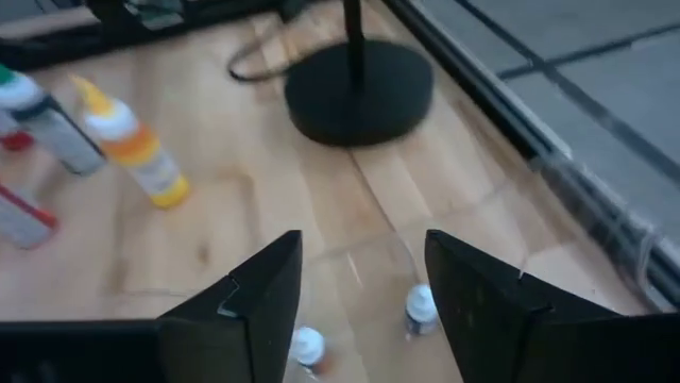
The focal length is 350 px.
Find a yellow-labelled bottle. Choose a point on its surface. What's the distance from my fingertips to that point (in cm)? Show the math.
Where the fingertips would meet: pixel (371, 248), depth ≈ 10.9 cm
Yellow-labelled bottle: pixel (129, 142), depth ≈ 24.5 cm
Forward = object depth - fingertip depth = 24.5 - 10.9 = 13.6 cm
Right of the fingertips ≈ -16.0 cm
Down from the fingertips ≈ -5.2 cm
Straight-line distance = sqrt(forward^2 + right^2 + down^2) = sqrt(13.6^2 + (-16.0)^2 + (-5.2)^2) = 21.6 cm
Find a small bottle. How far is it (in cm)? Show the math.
Position in the image: (36, 111)
Edge pixels: (32, 135), (60, 106)
Size in pixels = sqrt((60 - 32)^2 + (135 - 106)^2) = 40 px
Real size ≈ 3.3 cm
Distance from the camera = focal length * real size / size in pixels = 350 * 3.3 / 40 = 28.9 cm
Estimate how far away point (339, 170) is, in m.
0.31
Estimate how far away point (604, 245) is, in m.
0.24
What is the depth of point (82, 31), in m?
0.48
